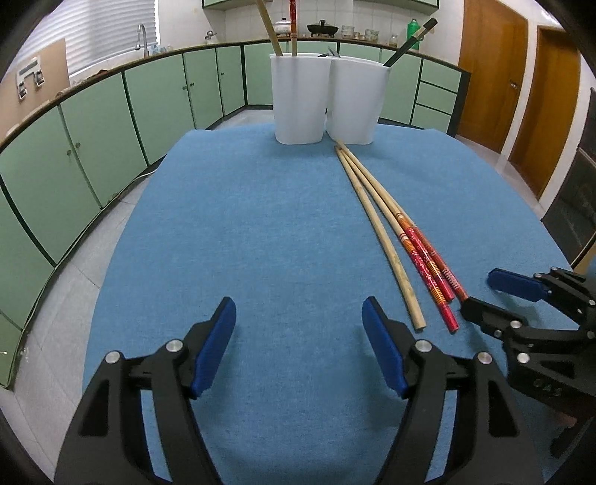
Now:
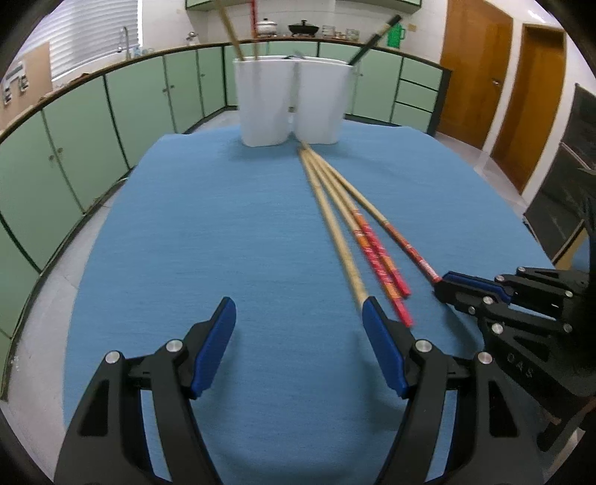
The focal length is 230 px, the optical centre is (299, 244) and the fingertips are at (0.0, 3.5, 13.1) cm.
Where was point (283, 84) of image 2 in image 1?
[320, 82]
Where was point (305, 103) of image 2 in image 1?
[342, 102]
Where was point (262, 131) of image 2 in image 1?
[298, 129]
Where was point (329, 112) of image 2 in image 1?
[367, 111]
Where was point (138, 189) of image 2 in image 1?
[163, 185]
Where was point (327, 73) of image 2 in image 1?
[365, 73]
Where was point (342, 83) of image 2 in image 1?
[380, 83]
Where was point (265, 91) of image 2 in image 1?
[302, 88]
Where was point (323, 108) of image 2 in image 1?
[360, 107]
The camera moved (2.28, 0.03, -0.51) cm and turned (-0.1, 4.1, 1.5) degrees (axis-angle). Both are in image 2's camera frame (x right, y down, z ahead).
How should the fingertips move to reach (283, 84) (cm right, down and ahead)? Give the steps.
In image 1: (320, 82)
Lens distortion: too large to triangulate
Depth: about 22.1 cm
Right of the camera: about -1.9 cm
Down from the camera: about -18.8 cm
Offset = (right, down, depth) - fingertips = (-1.9, -18.8, 22.1) - (0.0, 3.5, 13.1) = (-1.9, -22.3, 9.0) cm
Would closing now pinch that exact spot? no
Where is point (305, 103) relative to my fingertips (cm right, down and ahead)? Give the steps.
In image 1: (342, 102)
Lens distortion: too large to triangulate
Depth: about 25.2 cm
Right of the camera: about 0.8 cm
Down from the camera: about -17.9 cm
Offset = (right, down, depth) - fingertips = (0.8, -17.9, 25.2) - (0.0, 3.5, 13.1) = (0.8, -21.4, 12.1) cm
Would closing now pinch that exact spot? no
